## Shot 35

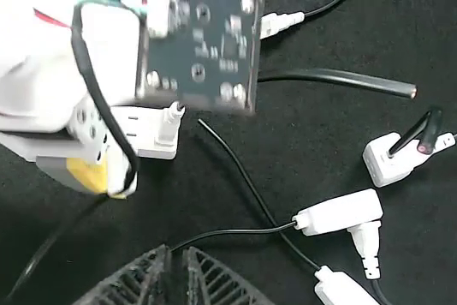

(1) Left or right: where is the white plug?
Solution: right
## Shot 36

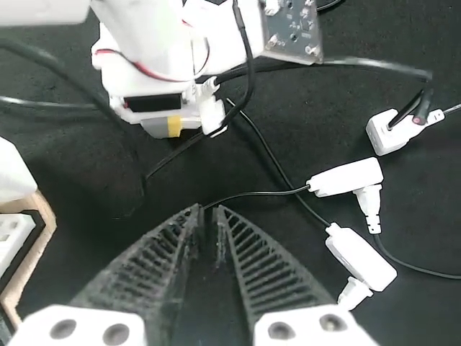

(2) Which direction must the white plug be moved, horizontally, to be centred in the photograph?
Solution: left
